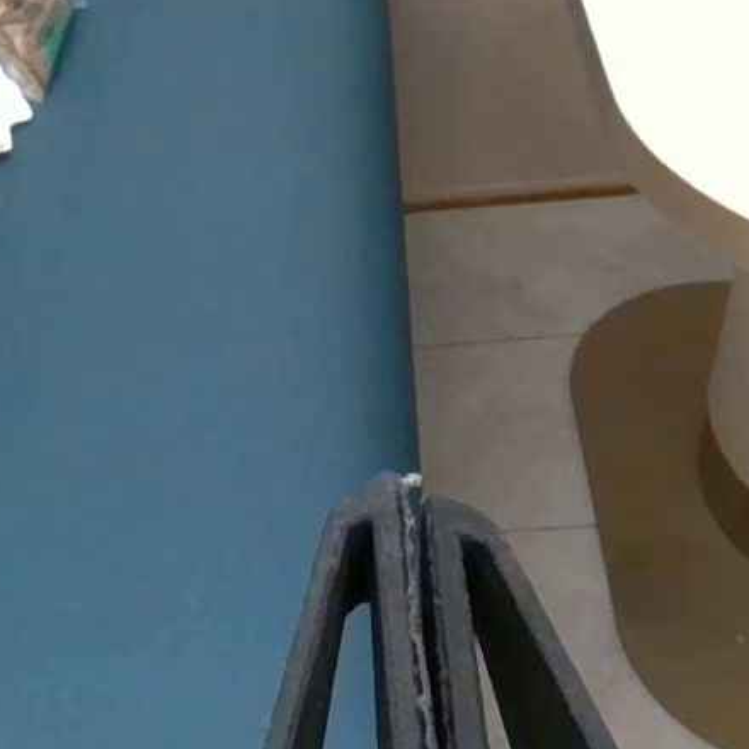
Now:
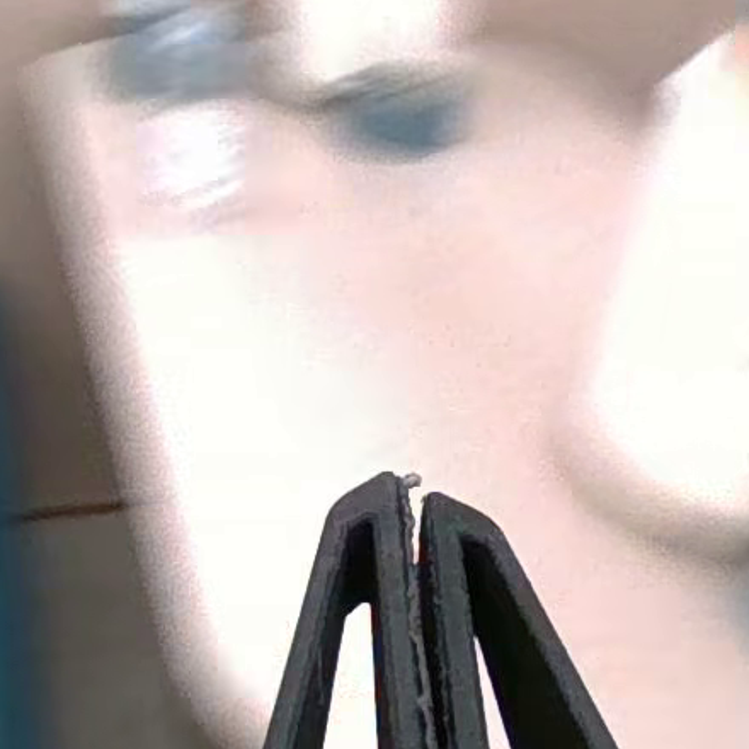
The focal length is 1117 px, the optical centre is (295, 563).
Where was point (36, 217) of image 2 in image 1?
out of view
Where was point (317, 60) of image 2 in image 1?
out of view
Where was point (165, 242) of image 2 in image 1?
out of view
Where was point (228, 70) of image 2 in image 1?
out of view
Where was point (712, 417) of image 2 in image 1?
out of view
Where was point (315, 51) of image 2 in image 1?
out of view
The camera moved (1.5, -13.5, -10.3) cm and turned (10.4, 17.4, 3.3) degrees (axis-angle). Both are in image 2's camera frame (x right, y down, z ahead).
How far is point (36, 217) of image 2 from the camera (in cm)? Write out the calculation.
Match in image 1: out of view, so can't triangulate
Depth ≈ 155.0 cm
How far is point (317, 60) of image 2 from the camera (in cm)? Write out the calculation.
Match in image 1: out of view, so can't triangulate
Depth ≈ 125.6 cm
